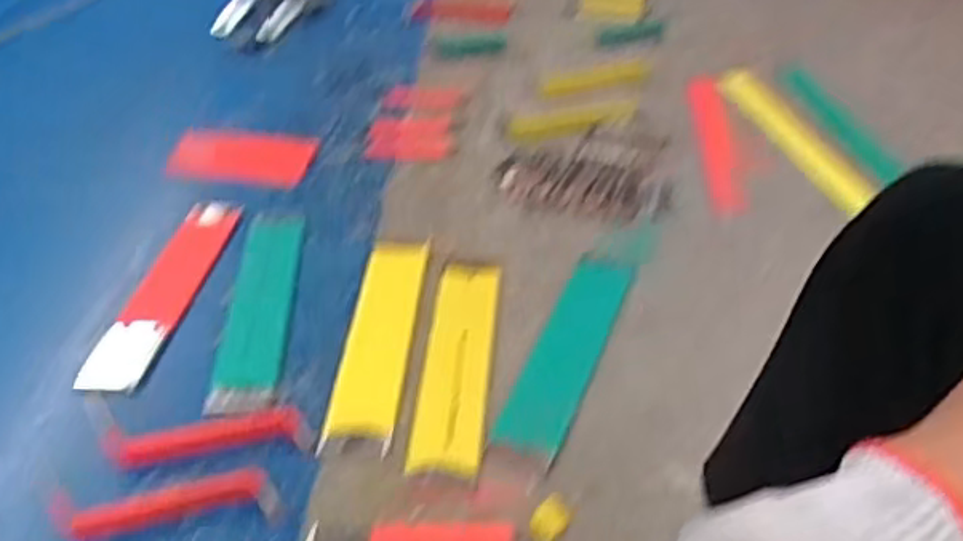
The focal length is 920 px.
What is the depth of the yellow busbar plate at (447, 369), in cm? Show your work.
Endpoints: (463, 265), (443, 472)
Real size ≈ 25.7 cm
Size in pixels = √((463 - 443)² + (472 - 265)²) = 208 px
Depth = focal length · real size / size in pixels = 920 · 25.7 / 208 = 113.7 cm
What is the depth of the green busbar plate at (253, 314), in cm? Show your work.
Endpoints: (282, 215), (237, 413)
Real size ≈ 27.2 cm
Size in pixels = √((282 - 237)² + (413 - 215)²) = 203 px
Depth = focal length · real size / size in pixels = 920 · 27.2 / 203 = 123.3 cm
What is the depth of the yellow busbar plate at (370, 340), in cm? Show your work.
Endpoints: (399, 243), (356, 432)
Real size ≈ 24.8 cm
Size in pixels = √((399 - 356)² + (432 - 243)²) = 194 px
Depth = focal length · real size / size in pixels = 920 · 24.8 / 194 = 117.6 cm
